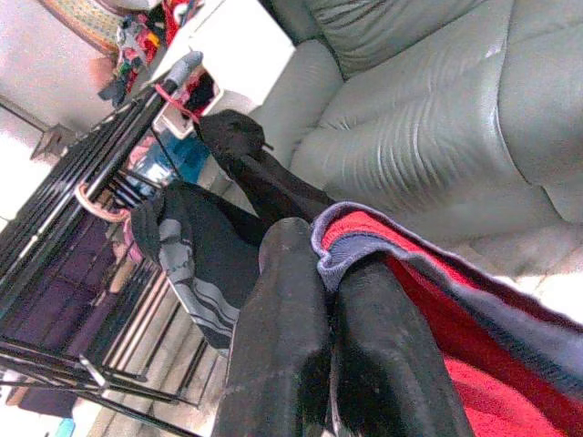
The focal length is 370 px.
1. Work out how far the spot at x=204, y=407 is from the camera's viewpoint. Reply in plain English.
Depth: 139.0 cm.
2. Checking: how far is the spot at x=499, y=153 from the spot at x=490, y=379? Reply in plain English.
Best guess: 58.7 cm.
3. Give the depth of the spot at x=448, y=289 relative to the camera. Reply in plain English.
7.3 cm or so.
